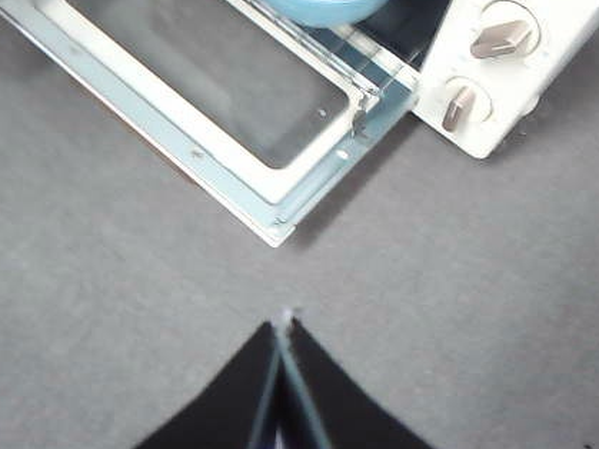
Is pixel (232, 446) set back farther from the camera than pixel (372, 40)? (yes/no) no
Is it more than 890 mm from the camera to pixel (462, 129)? (yes/no) no
Give me the depth of pixel (66, 182). 474 mm
Find out if pixel (62, 149) is farther than 300 mm from the camera
(yes/no) yes
